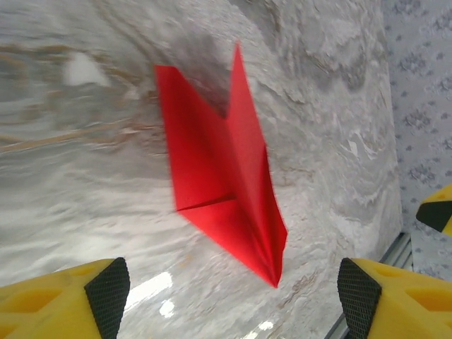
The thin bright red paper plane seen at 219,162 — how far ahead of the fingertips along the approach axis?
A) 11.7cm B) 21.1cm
A) 11.7cm

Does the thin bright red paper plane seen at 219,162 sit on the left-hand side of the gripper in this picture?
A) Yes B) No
A) Yes

